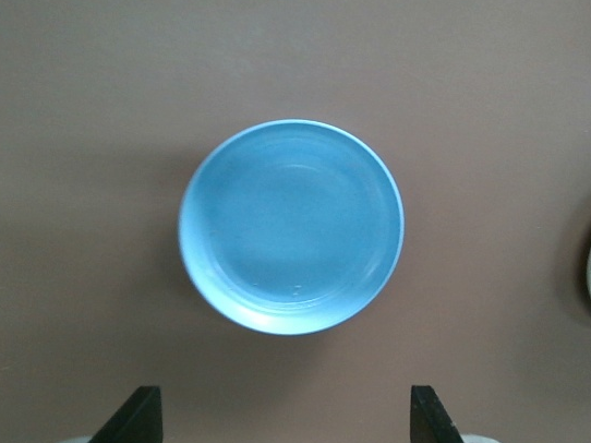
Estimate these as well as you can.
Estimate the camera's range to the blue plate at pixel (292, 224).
approximately 39.1 centimetres
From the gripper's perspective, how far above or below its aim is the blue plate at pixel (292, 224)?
5.2 centimetres up
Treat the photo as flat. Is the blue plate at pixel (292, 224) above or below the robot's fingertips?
above
